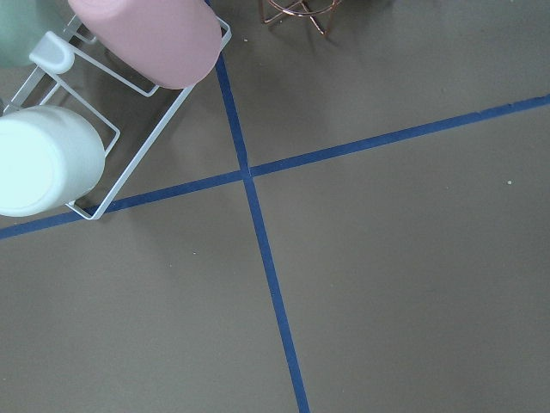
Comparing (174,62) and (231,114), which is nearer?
(174,62)

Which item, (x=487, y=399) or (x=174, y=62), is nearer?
(x=174, y=62)

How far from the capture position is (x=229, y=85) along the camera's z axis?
388 millimetres

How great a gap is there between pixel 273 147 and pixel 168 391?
25.5 cm

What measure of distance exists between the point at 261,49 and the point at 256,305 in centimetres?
24.7

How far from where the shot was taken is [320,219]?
0.385 meters

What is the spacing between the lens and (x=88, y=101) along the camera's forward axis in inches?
15.26

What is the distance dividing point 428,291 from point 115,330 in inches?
11.93

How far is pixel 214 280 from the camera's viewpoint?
1.261ft

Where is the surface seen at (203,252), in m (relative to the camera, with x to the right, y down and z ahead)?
(-0.069, 0.043, 0.385)

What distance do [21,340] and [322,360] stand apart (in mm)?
292

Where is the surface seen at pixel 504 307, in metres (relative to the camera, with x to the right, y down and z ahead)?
(0.220, 0.095, 0.381)

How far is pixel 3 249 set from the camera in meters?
0.387

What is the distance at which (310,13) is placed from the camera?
36.4 cm

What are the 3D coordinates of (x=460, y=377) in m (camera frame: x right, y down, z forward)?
(0.177, 0.162, 0.381)

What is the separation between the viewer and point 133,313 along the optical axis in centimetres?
38.4

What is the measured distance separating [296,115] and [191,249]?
0.540 feet

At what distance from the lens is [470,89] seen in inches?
15.17

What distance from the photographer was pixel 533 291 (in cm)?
38.1

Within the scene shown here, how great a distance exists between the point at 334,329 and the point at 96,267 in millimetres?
237

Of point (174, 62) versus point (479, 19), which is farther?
point (479, 19)
